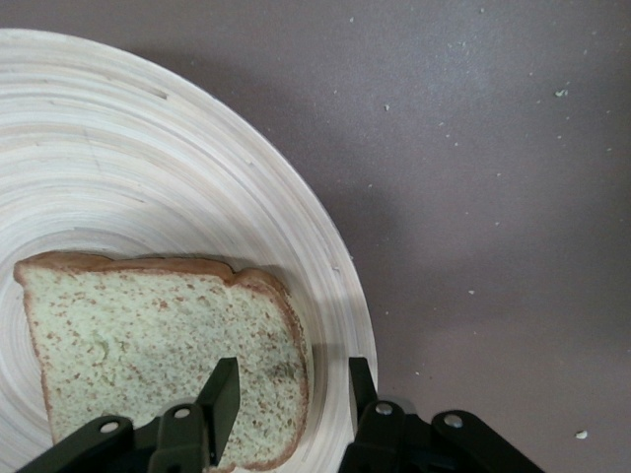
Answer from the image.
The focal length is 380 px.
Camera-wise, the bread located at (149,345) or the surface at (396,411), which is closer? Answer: surface at (396,411)
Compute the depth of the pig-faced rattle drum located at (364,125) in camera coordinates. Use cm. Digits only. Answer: Not in view
